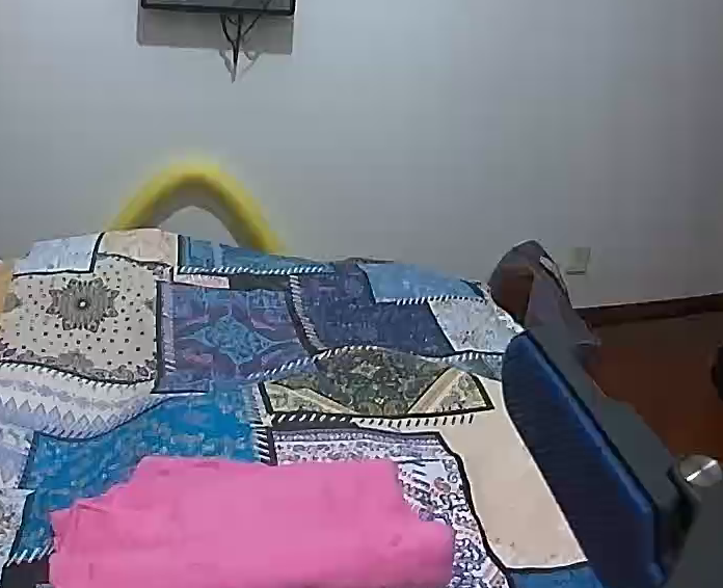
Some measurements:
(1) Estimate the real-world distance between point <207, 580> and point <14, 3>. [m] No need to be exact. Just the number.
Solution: 1.6
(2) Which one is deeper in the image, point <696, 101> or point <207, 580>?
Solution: point <696, 101>
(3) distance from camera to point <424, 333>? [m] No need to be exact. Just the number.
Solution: 0.9
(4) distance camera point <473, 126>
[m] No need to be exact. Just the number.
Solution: 1.8
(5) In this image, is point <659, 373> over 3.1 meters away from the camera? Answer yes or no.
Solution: No.
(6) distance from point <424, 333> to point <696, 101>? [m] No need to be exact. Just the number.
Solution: 1.7
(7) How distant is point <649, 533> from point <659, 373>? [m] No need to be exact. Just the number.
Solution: 2.1
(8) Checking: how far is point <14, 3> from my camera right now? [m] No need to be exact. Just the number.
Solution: 1.4
